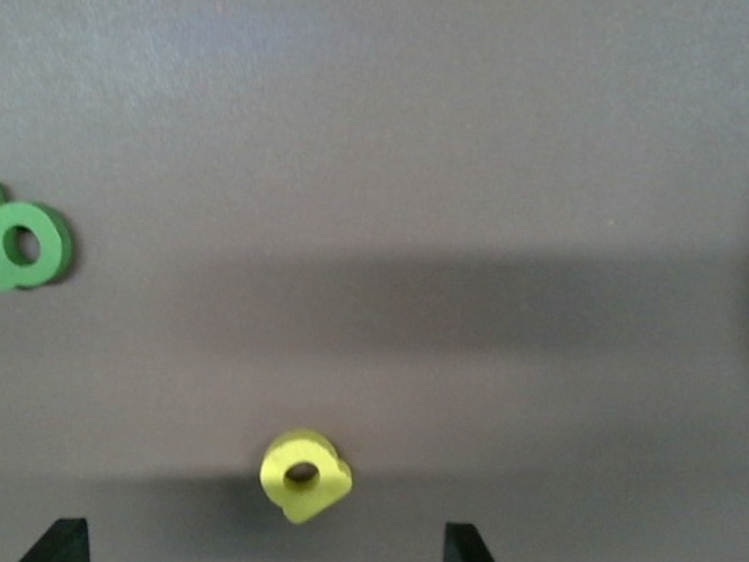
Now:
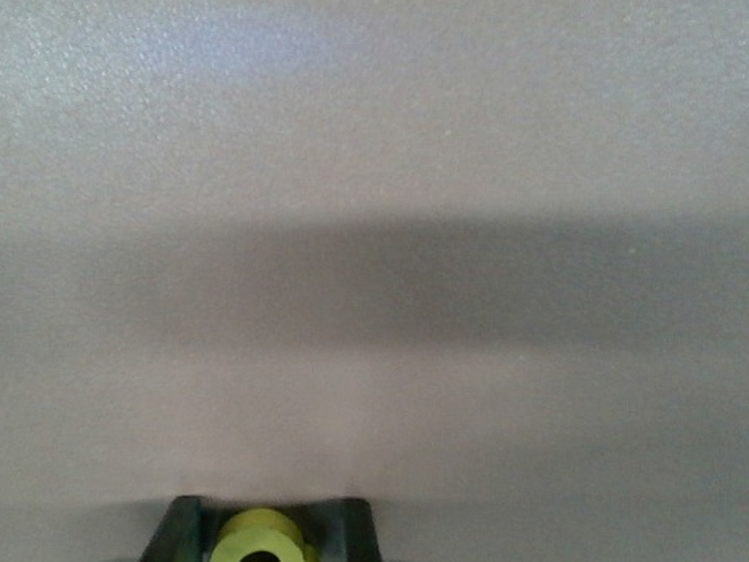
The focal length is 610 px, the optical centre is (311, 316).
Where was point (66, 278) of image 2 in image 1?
[162, 236]
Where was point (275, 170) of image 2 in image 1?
[332, 153]
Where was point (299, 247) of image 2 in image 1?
[348, 215]
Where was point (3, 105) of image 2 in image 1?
[121, 98]
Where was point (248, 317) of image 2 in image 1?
[306, 271]
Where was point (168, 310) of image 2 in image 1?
[242, 263]
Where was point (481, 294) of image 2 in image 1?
[491, 255]
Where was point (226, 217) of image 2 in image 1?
[292, 190]
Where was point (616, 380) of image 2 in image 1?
[598, 328]
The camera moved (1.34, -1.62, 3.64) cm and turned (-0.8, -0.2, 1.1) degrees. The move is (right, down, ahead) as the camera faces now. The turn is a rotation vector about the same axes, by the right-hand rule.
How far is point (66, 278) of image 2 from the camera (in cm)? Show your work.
Same point in image 1: (162, 236)
Lens distortion: small
Corrected for the turn = (162, 236) rotated by (0.8, 0.2, -1.1) degrees = (162, 230)
Parallax in x = 162 − 66 = 96 px
Pixels from centre = 162 − 311 = -149 px
Depth = (focal length × move right − pixels from centre × move ahead) / parallax = (610 × 1.34 − (-149) × 3.64) / 96 = (817.4 − (-542.36)) / 96 = 1359.76 / 96 = 14.2 cm
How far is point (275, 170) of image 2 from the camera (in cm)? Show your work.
Same point in image 1: (332, 153)
Lens distortion: small
Corrected for the turn = (332, 153) rotated by (0.8, 0.2, -1.1) degrees = (331, 143)
Parallax in x = 331 − 275 = 56 px
Pixels from centre = 331 − 311 = 20 px
Depth = (focal length × move right − pixels from centre × move ahead) / parallax = (610 × 1.34 − 20 × 3.64) / 56 = (817.4 − 72.8) / 56 = 744.6 / 56 = 13.3 cm
